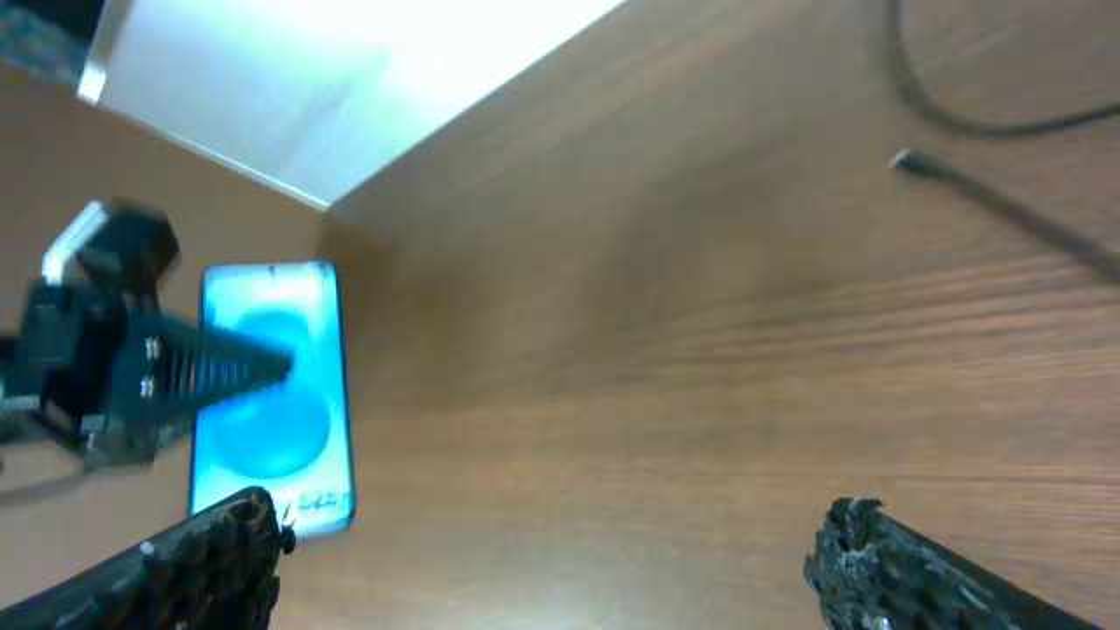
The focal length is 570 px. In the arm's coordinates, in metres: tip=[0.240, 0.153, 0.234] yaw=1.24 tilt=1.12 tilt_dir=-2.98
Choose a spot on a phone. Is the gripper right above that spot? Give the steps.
Phone: at (273, 434)
Going straight down, the gripper lands at: (938, 580)
Gap right in the picture: about -0.234 m
Gap up in the picture: about 0.066 m
Picture right, in the arm's axes = (cos(yaw), sin(yaw)) = (cos(1.24), sin(1.24)) = (0.325, 0.946)
Picture up, in the arm's axes = (-sin(yaw), cos(yaw)) = (-0.946, 0.325)
Move = gap right * picture right + gap up * picture up = -0.234 * (0.325, 0.946) + 0.066 * (-0.946, 0.325) = (-0.138, -0.200) m
Target = tip + move = (0.240, 0.153) + (-0.138, -0.200) = (0.102, -0.047) m
Length of the move = sqrt((-0.138)^2 + (-0.200)^2) = 0.243 m
Lined up (within 0.02 m)? 0.243 >= 0.02, so no
